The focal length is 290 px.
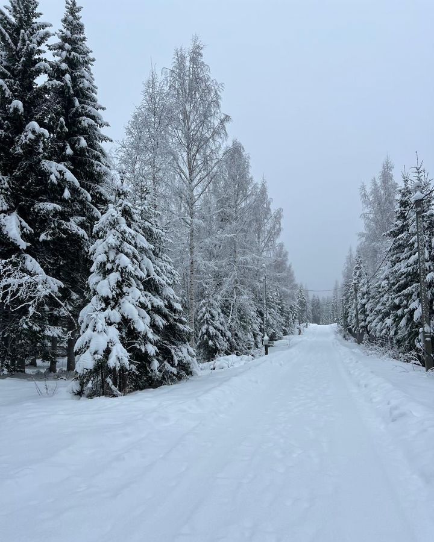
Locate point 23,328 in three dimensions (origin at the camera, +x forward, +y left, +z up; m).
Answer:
(9.01, 6.07, -1.81)

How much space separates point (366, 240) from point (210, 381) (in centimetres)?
2146

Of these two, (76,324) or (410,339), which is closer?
(76,324)

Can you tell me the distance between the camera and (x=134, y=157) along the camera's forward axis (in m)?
14.0

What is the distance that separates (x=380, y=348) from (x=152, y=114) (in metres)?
19.6

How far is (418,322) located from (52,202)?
15.7 m

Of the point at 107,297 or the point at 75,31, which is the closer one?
the point at 107,297

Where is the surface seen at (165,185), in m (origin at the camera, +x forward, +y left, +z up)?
(13.04, 2.35, 3.88)

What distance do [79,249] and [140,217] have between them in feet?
10.6

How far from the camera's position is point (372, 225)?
78.3 feet

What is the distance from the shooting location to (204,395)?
632 cm

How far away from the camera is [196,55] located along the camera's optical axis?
508 inches

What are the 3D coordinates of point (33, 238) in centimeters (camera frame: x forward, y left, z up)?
(1000, 641, 115)

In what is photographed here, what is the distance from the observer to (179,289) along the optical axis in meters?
13.5

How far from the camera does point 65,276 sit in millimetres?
11219

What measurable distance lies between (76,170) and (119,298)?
266 inches

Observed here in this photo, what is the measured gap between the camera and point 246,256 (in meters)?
16.8

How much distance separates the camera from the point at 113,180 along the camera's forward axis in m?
12.2

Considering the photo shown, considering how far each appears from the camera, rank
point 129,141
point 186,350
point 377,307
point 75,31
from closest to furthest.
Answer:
point 186,350 → point 75,31 → point 129,141 → point 377,307

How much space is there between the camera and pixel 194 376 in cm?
1057

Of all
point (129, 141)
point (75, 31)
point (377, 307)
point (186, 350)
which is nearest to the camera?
point (186, 350)

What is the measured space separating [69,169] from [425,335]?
14551mm

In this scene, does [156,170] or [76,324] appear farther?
[156,170]
